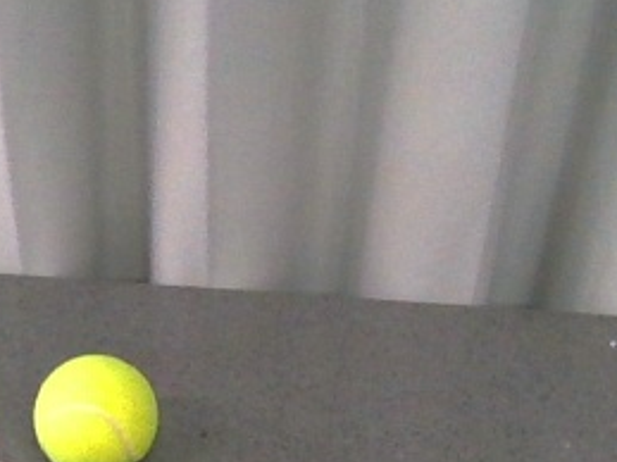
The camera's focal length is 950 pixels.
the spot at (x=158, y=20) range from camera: 0.625 metres.
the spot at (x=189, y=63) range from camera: 0.632 metres.
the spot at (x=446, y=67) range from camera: 0.646 metres.
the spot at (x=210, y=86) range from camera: 0.636 metres.
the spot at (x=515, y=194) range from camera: 0.702 metres.
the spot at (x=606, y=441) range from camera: 0.582 metres.
